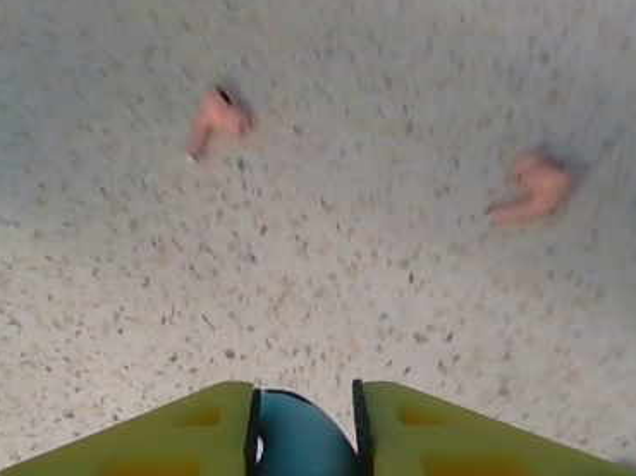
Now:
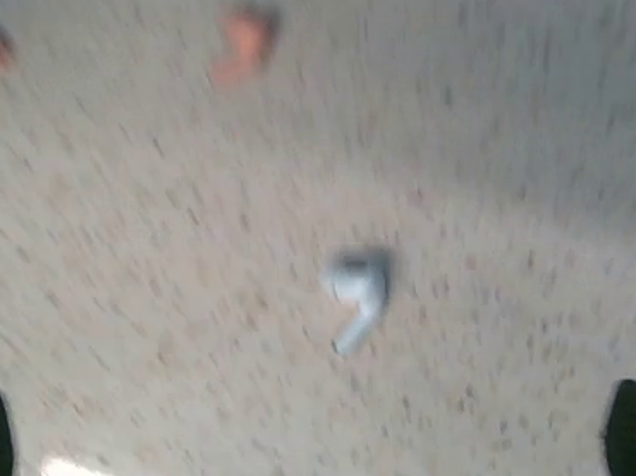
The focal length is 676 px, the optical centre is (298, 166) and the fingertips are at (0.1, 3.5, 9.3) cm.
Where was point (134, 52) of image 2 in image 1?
[398, 165]
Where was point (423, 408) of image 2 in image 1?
out of view
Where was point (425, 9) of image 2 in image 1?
out of view
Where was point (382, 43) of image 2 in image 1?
out of view
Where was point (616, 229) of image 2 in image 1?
out of view
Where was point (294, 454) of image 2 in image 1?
out of view
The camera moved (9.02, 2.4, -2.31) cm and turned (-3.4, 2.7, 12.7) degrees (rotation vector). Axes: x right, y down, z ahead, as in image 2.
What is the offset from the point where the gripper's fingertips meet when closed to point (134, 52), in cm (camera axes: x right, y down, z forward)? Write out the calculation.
In image 1: (398, 165)
Lens distortion: small
Without the rotation = (398, 165) rotated by (3.4, -2.7, -12.7) degrees = (359, 107)
Disparity in x = 359 - 134 = 225 px
Pixels from centre = 359 - 298 = 61 px
Depth = (focal length * move right - pixels from centre * move ahead) / disparity = (676 * 9.02 - 61 * (-2.31)) / 225 = (6097.52 - (-140.91)) / 225 = 6238.43 / 225 = 27.7 cm
Right of the camera = (x - centre x) * depth / focal length = (134 - 298) * 27.7 / 676 = -6.7 cm
Down from the camera = (y - centre y) * depth / focal length = (52 - 166) * 27.7 / 676 = -4.7 cm
Offset = (right, down, depth) - fingertips = (-6.7, -4.7, 27.7) - (0.1, 3.5, 9.3) = (-6.8, -8.2, 18.4) cm
Would closing now pinch that exact spot? no
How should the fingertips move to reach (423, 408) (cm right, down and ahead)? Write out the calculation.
In image 1: out of view, so can't triangulate
Depth: about 22.1 cm
Right of the camera = (x - centre x) * depth / focal length = (423 - 298) * 22.1 / 676 = 4.1 cm
Down from the camera = (y - centre y) * depth / focal length = (408 - 166) * 22.1 / 676 = 7.9 cm
Offset = (right, down, depth) - fingertips = (4.1, 7.9, 22.1) - (0.1, 3.5, 9.3) = (4.0, 4.4, 12.8) cm
Would closing now pinch that exact spot? no
